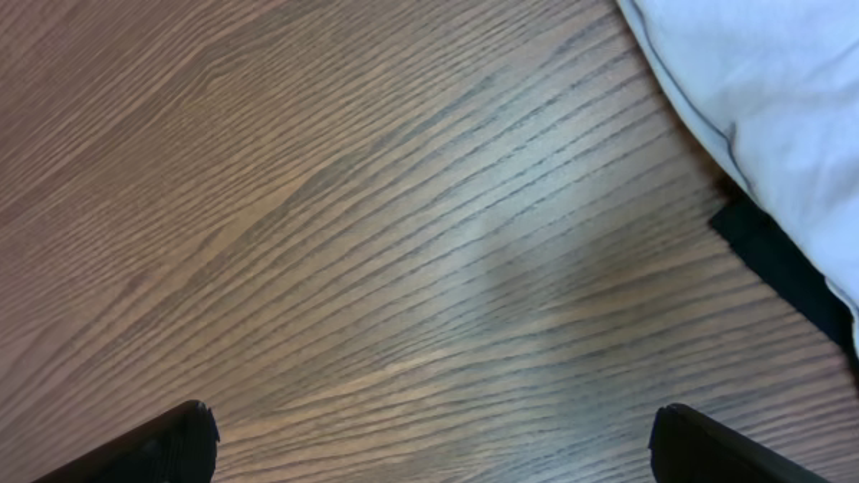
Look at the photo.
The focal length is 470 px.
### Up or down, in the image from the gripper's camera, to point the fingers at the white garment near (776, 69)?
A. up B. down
A. up

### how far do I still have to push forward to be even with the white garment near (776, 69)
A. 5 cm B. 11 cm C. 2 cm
B. 11 cm

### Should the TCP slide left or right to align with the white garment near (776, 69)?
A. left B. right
B. right

